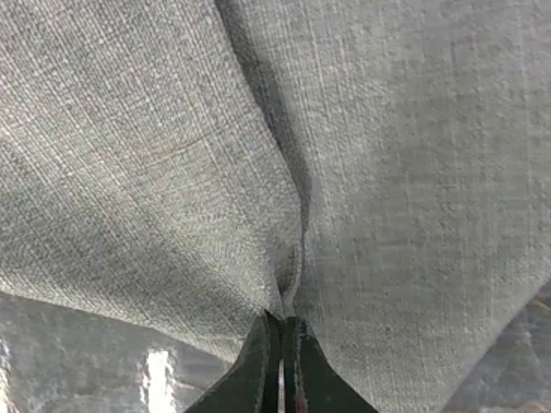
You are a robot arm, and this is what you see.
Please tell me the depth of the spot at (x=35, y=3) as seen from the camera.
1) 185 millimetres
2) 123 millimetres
2
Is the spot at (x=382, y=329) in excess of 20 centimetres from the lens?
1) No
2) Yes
1
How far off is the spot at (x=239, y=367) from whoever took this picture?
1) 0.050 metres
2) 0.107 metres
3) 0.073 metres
2
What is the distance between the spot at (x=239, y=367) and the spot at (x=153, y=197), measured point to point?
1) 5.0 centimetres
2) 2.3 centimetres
1
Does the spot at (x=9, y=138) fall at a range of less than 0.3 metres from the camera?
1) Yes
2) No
1
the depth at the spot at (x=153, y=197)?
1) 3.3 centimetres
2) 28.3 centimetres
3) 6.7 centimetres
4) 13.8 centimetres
4
